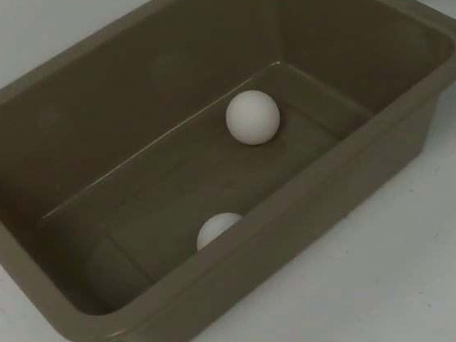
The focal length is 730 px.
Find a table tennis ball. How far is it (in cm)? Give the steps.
Pixel: (251, 116)
Edges: (225, 117), (279, 117)
Size in the image = 279 - 225 = 54 px
True size ≈ 4.0 cm
Depth = focal length · true size / size in the image = 730 · 4.0 / 54 = 54.1 cm
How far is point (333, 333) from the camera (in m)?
0.45
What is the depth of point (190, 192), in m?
0.54
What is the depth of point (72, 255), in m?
0.51
